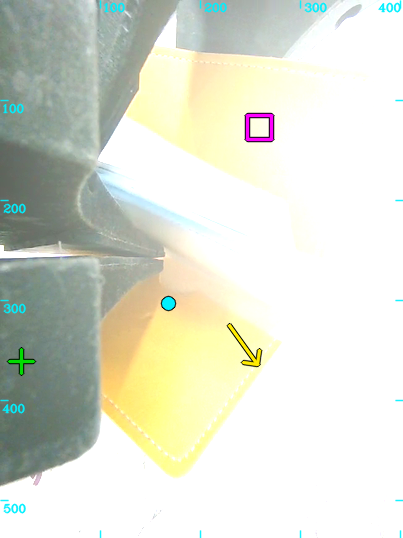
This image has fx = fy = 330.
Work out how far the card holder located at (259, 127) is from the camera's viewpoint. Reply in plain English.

From the lens, the card holder located at (259, 127) is about 11.6 centimetres away.

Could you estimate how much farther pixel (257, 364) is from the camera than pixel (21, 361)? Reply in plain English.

Behind pixel (21, 361), at a greater camera distance, sits pixel (257, 364), by 8.9 centimetres.

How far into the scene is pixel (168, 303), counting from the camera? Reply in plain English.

Seen from the camera, pixel (168, 303) lies at a depth of 13.8 centimetres.

